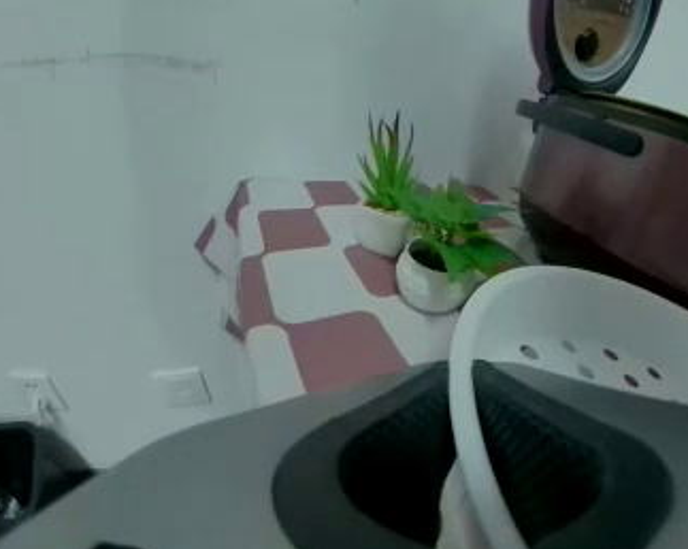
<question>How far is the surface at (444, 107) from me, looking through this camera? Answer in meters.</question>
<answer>The depth is 0.438 m.</answer>
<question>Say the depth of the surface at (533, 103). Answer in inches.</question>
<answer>I'd estimate 10.1 in.</answer>
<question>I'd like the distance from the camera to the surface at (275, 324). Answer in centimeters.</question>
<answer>The surface at (275, 324) sits about 22.9 cm away.</answer>
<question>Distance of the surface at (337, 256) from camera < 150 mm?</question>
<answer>no</answer>
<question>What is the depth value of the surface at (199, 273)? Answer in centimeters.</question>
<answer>The depth is 48.8 cm.</answer>
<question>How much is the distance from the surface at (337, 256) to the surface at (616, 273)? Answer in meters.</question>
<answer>approx 0.248 m</answer>
